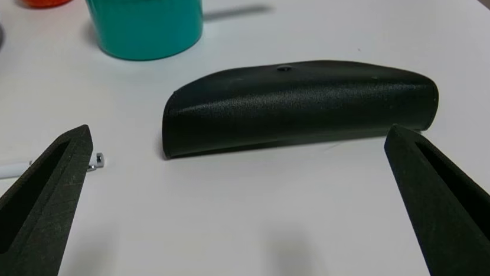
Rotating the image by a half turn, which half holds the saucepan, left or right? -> right
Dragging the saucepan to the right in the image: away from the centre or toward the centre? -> toward the centre
